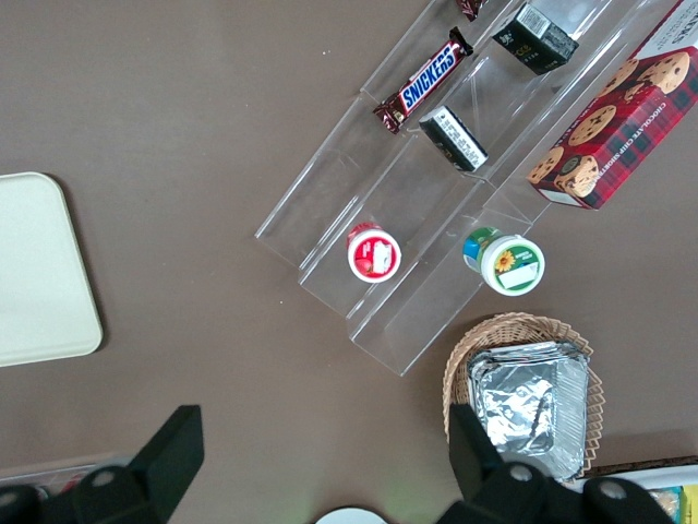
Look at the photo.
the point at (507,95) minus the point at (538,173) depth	11.6cm
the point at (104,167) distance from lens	55.2cm
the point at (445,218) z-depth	57.6cm
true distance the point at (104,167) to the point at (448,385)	53.6cm
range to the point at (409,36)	53.7cm
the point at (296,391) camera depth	63.8cm
